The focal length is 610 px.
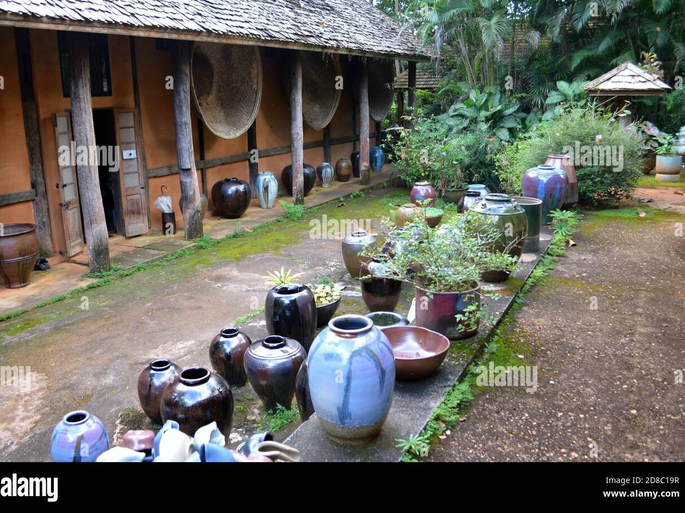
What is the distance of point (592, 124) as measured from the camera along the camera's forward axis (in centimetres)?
1009

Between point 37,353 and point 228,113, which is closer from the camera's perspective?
point 37,353

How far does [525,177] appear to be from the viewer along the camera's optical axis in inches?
350

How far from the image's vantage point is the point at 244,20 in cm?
935

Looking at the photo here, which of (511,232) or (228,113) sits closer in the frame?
(511,232)

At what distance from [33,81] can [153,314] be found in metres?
3.60

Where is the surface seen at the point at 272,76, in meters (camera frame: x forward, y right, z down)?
(12.47, -1.43, -3.70)

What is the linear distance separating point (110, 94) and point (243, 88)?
2.65 m

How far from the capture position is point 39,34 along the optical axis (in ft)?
25.0

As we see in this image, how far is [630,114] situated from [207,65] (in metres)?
8.50

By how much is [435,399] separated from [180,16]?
6285 millimetres

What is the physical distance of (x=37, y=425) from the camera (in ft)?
14.2

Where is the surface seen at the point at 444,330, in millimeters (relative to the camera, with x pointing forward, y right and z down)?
(4863, 815, 595)

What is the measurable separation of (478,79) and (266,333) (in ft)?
43.8

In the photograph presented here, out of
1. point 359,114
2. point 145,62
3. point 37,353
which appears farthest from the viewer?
point 359,114

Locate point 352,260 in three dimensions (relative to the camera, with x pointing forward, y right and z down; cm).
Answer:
(682, 11, 4)

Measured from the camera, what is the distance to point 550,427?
12.9 feet

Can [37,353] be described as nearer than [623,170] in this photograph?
Yes

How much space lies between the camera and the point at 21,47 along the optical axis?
24.3 ft

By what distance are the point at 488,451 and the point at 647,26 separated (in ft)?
51.0

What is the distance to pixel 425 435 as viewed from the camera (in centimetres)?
366

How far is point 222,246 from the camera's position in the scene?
9.20 metres

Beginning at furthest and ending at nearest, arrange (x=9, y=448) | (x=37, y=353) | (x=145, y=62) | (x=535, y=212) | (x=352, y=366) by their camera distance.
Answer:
(x=145, y=62) > (x=535, y=212) > (x=37, y=353) > (x=9, y=448) > (x=352, y=366)
